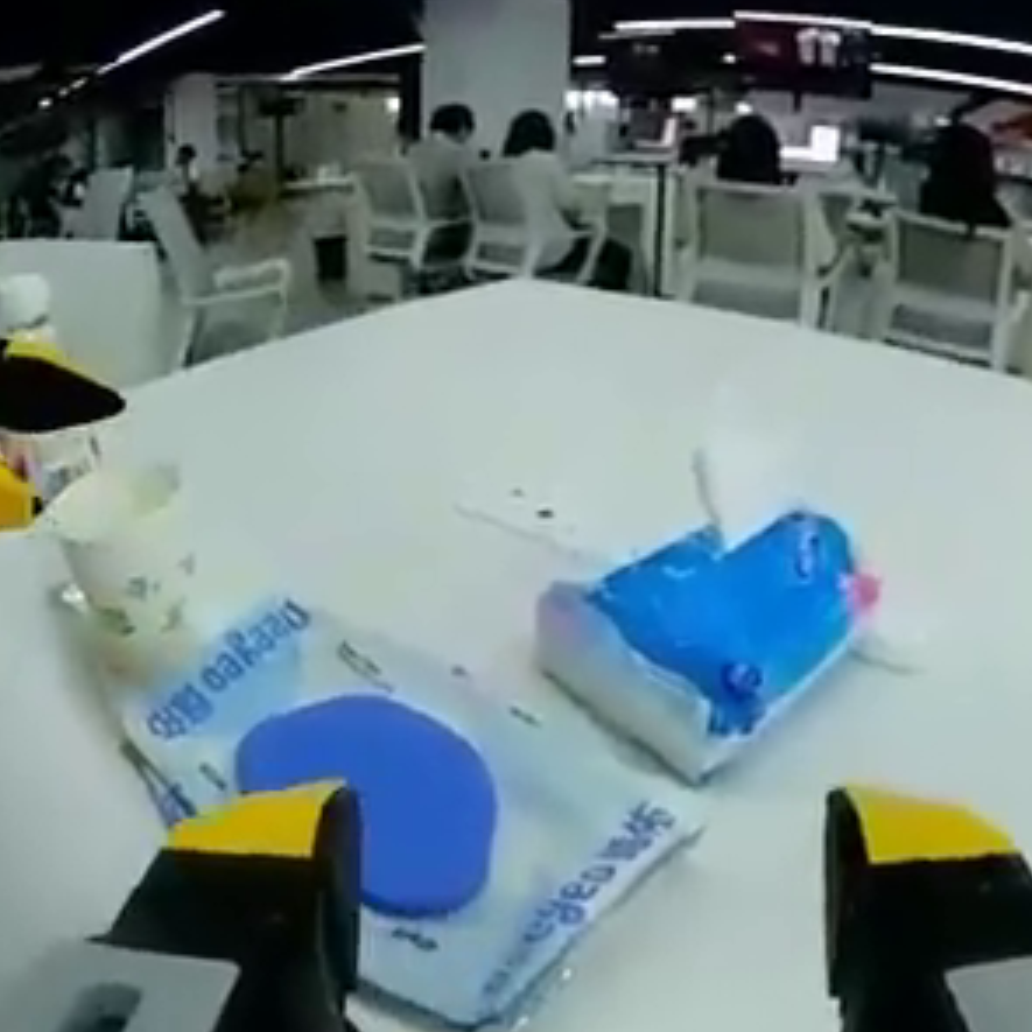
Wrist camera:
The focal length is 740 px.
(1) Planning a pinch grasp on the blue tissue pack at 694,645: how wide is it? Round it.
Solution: 9 centimetres
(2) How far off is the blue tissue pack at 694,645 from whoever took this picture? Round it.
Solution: 27 centimetres
